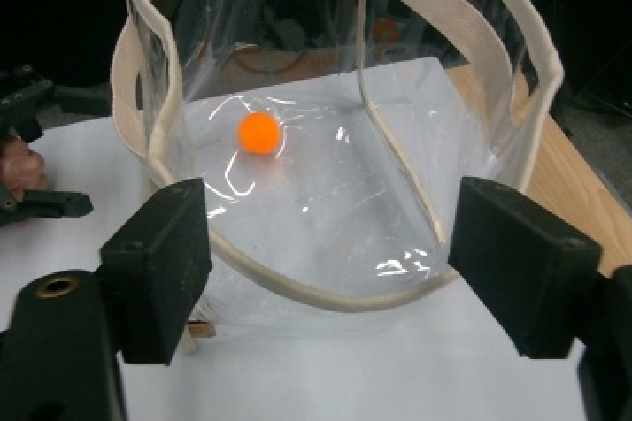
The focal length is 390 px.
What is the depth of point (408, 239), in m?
0.35
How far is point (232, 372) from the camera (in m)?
0.29
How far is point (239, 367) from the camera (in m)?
0.30
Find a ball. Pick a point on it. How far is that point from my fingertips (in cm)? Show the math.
Where the fingertips would meet: at (334, 234), depth ≈ 11.2 cm
Ball: at (259, 133), depth ≈ 36.8 cm
Forward = object depth − fingertip depth = 36.8 − 11.2 = 25.6 cm
Right of the fingertips ≈ -5.1 cm
Down from the fingertips ≈ -8.2 cm
Total distance = √(forward² + right² + down²) = √(25.6² + (-5.1)² + (-8.2)²) = 27.4 cm
